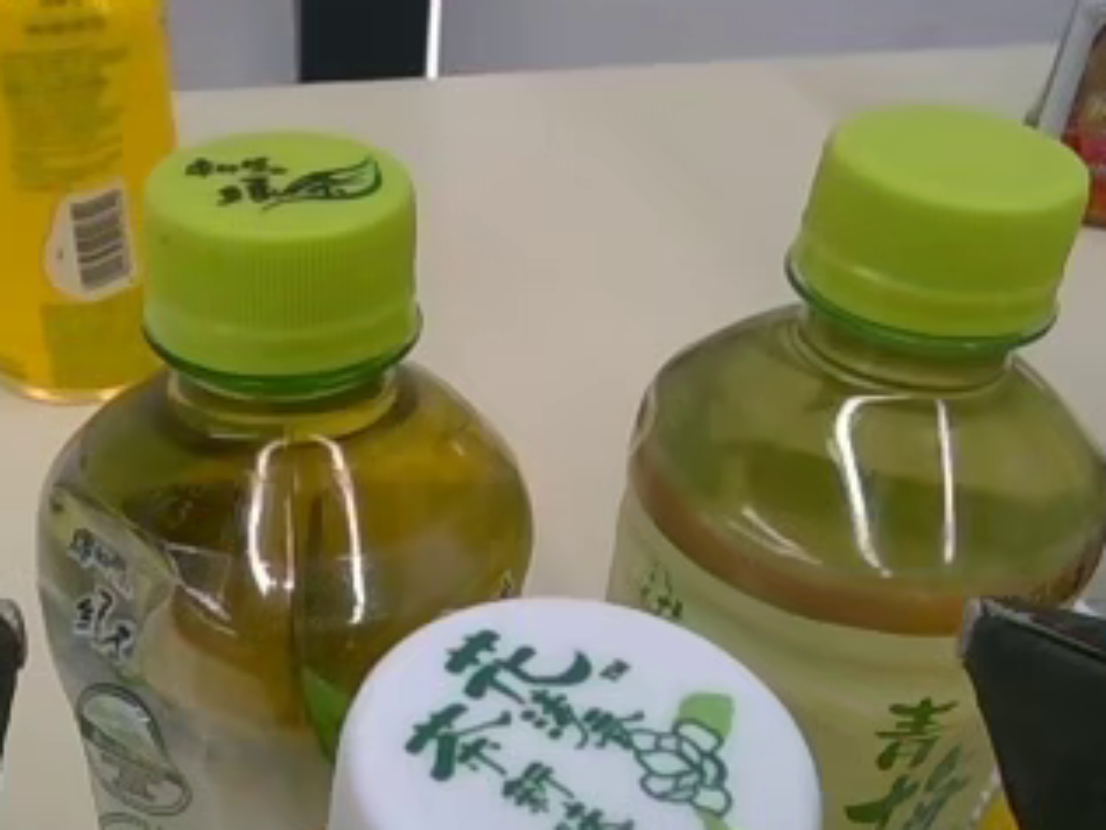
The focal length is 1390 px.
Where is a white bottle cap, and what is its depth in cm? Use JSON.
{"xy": [572, 824], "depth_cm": 7.6}
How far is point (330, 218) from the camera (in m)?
0.139
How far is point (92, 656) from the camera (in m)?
0.166
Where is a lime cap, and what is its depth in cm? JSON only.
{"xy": [946, 211], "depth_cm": 14.4}
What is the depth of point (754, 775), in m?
0.079
